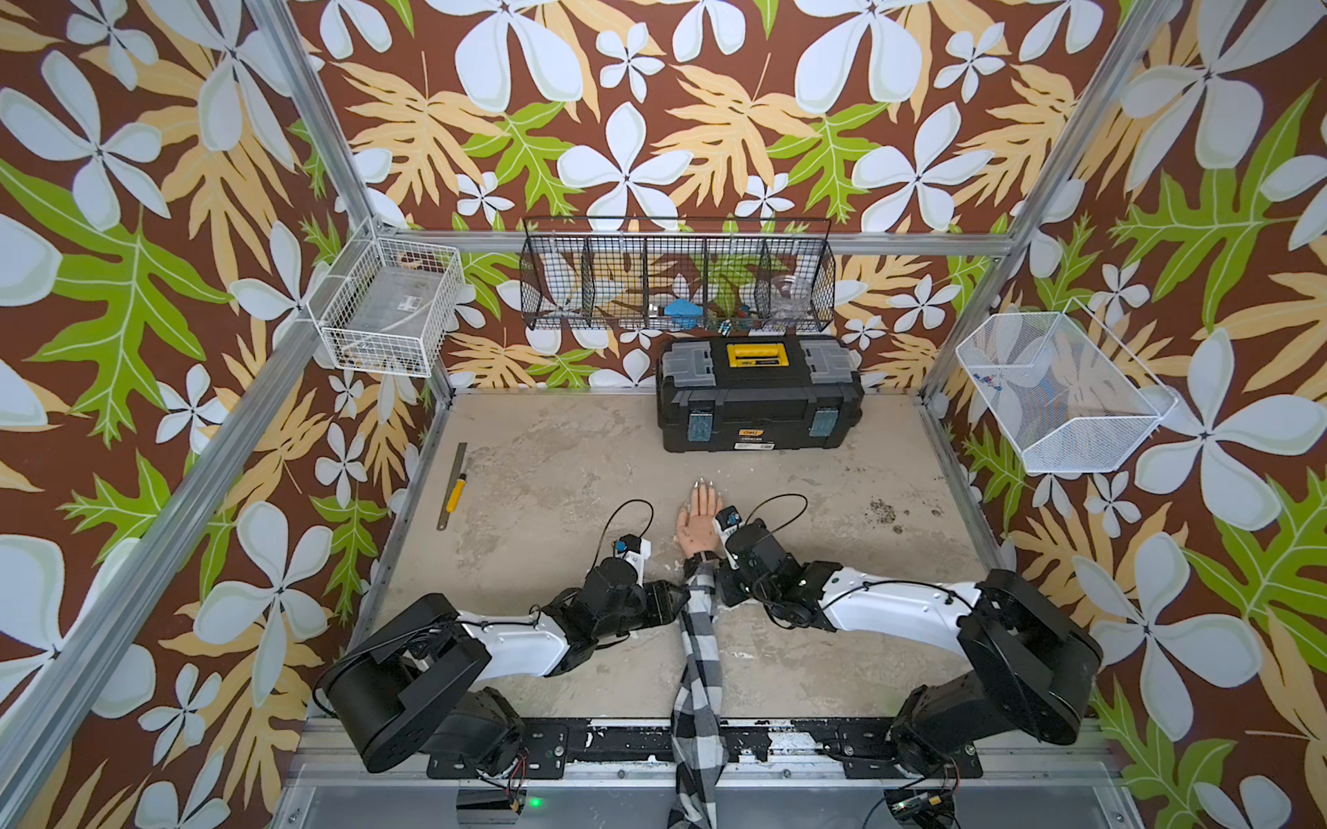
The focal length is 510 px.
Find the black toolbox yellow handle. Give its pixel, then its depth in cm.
(714, 392), 98.5 cm
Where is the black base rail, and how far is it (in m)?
(863, 746), 0.762 m
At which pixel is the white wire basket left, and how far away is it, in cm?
(379, 305), 86.9 cm
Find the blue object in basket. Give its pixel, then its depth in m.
(679, 310), 0.961 m
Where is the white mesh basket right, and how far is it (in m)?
(1068, 396), 0.835 m
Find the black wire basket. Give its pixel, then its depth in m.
(647, 273), 0.993 m
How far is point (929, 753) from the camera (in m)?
0.65
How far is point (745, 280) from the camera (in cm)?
99.7
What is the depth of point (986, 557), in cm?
99.0
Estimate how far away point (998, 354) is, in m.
1.03
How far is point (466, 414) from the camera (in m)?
1.20
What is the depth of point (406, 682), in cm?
46.5
